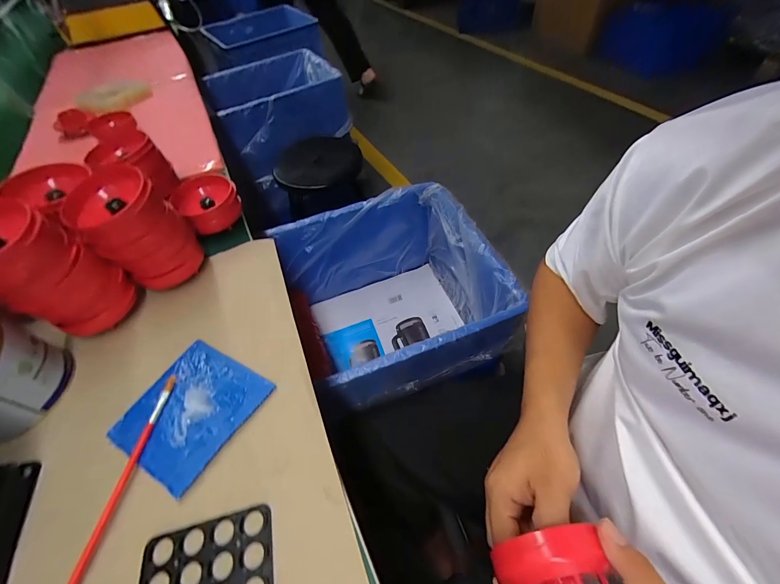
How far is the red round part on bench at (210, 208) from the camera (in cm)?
49.5
